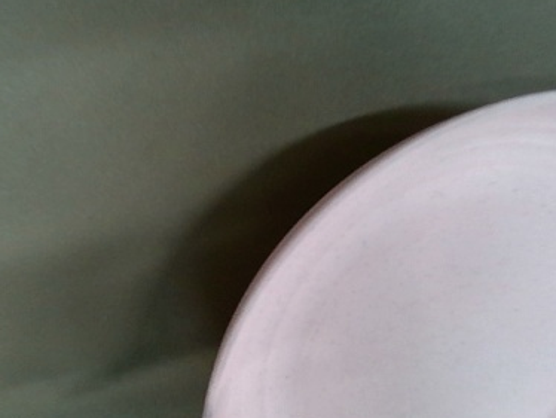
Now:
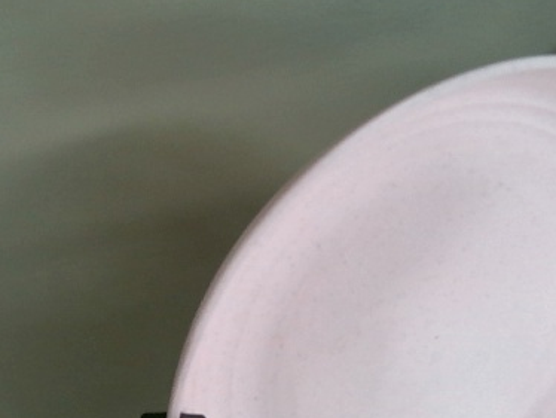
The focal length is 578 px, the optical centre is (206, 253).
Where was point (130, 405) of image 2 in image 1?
out of view
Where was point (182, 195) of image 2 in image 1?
out of view
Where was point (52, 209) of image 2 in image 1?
out of view
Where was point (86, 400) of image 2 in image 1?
out of view
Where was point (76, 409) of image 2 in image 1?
out of view
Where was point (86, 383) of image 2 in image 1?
out of view
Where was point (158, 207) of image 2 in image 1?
out of view
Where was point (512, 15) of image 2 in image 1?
out of view
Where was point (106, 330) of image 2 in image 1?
out of view
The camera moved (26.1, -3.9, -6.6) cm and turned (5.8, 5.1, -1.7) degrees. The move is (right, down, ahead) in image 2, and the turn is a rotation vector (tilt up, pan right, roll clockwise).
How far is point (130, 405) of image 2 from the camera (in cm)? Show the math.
Match in image 1: out of view, so can't triangulate
Depth ≈ 31.2 cm
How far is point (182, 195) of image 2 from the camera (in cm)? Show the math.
Match in image 1: out of view, so can't triangulate
Depth ≈ 28.2 cm
